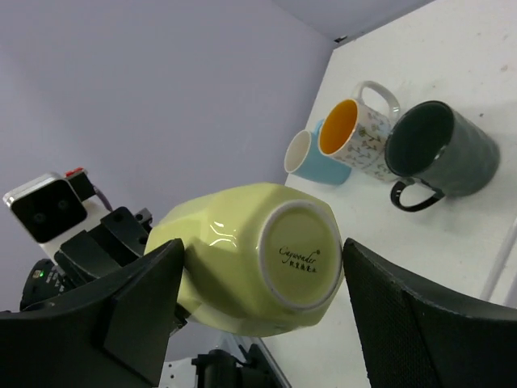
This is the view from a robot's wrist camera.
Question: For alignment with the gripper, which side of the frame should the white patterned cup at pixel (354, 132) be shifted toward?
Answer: left

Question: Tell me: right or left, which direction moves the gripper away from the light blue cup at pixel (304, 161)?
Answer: left

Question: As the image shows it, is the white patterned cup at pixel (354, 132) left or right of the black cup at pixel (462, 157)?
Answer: left

